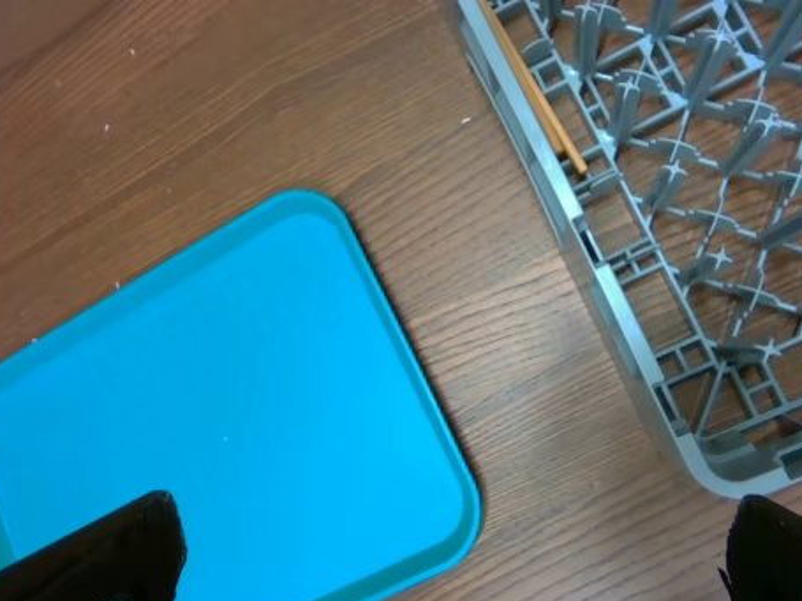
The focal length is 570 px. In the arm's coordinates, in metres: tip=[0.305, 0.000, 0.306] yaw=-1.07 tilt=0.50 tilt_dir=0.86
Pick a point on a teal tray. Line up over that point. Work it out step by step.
Teal tray: at (230, 390)
Spot straight below the gripper: (539, 382)
Error right in the picture: about -0.243 m
Error up in the picture: about -0.012 m
Picture right, in the arm's axes = (cos(yaw), sin(yaw)) = (cos(-1.07), sin(-1.07)) = (0.480, -0.877)
Picture up, in the arm's axes = (-sin(yaw), cos(yaw)) = (0.877, 0.480)
Move = error right * picture right + error up * picture up = -0.243 * (0.480, -0.877) + (-0.012) * (0.877, 0.480) = (-0.127, 0.207) m
New position = tip + move = (0.305, 0.000) + (-0.127, 0.207) = (0.178, 0.207) m
Length of the move = sqrt((-0.127)^2 + 0.207^2) = 0.243 m
Lined up already (within 0.02 m)? 0.243 >= 0.02, so no
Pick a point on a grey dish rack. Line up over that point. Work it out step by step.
Grey dish rack: at (797, 282)
Spot straight below the gripper: (539, 382)
Error right in the picture: about 0.165 m
Error up in the picture: about 0.068 m
Picture right, in the arm's axes = (cos(yaw), sin(yaw)) = (cos(-1.07), sin(-1.07)) = (0.480, -0.877)
Picture up, in the arm's axes = (-sin(yaw), cos(yaw)) = (0.877, 0.480)
Move = error right * picture right + error up * picture up = 0.165 * (0.480, -0.877) + 0.068 * (0.877, 0.480) = (0.139, -0.112) m
New position = tip + move = (0.305, 0.000) + (0.139, -0.112) = (0.444, -0.112) m
Length of the move = sqrt(0.139^2 + (-0.112)^2) = 0.179 m
Lined up already (within 0.02 m)? 0.179 >= 0.02, so no
